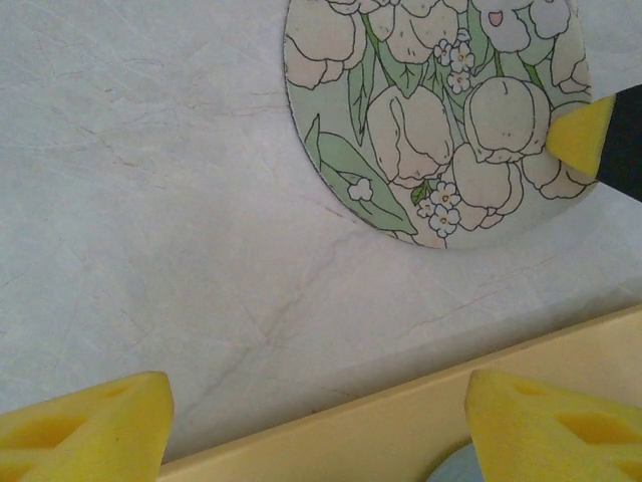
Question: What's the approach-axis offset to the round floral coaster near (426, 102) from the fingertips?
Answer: about 5.4 in

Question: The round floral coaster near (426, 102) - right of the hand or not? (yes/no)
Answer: yes

